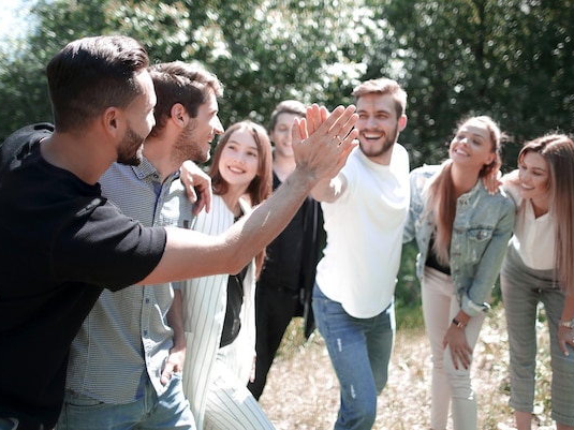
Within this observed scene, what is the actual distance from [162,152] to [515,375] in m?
2.71

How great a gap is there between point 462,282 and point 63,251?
2.62m

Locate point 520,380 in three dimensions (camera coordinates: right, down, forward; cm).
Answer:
(141, 99, 419)

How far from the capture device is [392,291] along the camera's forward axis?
378cm

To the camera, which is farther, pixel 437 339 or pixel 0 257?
pixel 437 339

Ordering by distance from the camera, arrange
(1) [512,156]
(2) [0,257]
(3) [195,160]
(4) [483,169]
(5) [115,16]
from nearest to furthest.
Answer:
(2) [0,257] → (3) [195,160] → (4) [483,169] → (5) [115,16] → (1) [512,156]

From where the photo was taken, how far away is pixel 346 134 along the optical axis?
227 centimetres

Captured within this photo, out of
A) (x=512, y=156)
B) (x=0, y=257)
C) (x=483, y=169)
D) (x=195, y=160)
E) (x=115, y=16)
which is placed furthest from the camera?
(x=512, y=156)

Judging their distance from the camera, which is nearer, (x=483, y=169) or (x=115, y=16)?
(x=483, y=169)

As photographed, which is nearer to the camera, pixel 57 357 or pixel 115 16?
pixel 57 357

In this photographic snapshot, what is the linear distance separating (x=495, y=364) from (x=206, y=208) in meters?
3.66

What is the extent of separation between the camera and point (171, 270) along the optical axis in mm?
1971

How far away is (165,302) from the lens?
2640mm

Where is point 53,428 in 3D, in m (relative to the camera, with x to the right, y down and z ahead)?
(-0.69, 0.63, 2.06)

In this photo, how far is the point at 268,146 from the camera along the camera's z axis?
379 centimetres

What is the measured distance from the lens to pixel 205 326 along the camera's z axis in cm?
295

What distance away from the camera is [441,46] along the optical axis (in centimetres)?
1063

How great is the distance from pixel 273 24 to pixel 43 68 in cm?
262

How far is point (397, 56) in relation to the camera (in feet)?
32.9

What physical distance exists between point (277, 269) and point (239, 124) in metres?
1.24

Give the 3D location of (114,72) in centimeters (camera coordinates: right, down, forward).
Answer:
(-49, -41, 200)

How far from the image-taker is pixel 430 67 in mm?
10523

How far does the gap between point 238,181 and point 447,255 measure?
1.32 m
